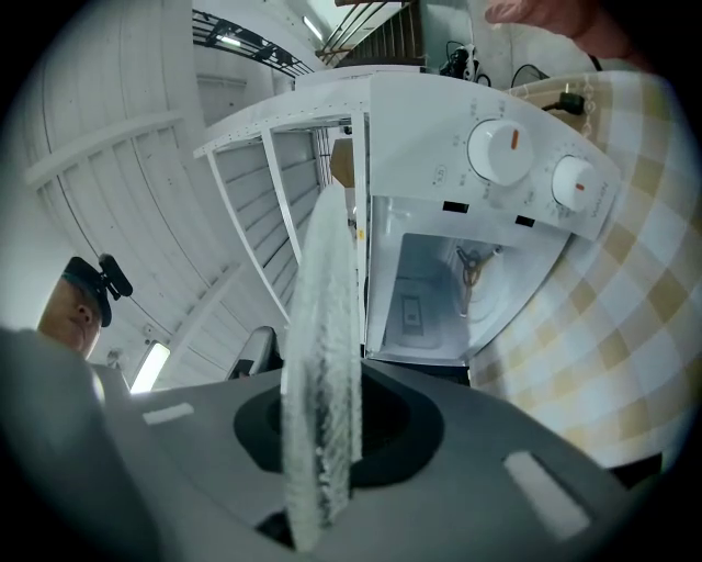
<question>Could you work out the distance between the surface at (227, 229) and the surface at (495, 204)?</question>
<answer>235.9 centimeters</answer>
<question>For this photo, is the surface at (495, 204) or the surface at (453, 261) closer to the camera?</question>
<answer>the surface at (495, 204)</answer>
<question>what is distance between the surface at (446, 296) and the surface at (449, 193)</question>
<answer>39.2 centimeters</answer>
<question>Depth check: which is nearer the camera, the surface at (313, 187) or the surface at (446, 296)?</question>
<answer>the surface at (446, 296)</answer>
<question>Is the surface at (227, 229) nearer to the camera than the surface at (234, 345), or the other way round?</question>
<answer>the surface at (227, 229)</answer>
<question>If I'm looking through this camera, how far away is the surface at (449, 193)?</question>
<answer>9.3 centimeters</answer>
